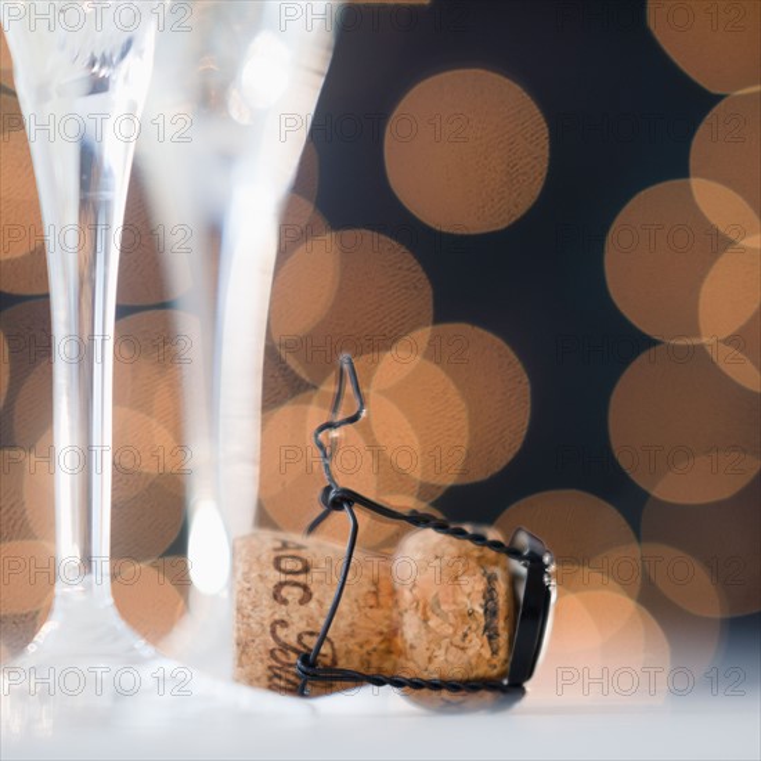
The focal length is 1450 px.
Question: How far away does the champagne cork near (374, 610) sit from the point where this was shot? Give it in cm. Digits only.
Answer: 24

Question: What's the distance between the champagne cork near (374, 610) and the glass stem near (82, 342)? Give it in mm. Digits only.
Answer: 67

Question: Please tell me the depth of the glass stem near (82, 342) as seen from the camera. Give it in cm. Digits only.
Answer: 25

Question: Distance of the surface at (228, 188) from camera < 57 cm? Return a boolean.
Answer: true

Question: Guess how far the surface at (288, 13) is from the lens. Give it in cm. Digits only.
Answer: 33

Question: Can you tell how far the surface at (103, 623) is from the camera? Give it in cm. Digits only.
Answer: 25

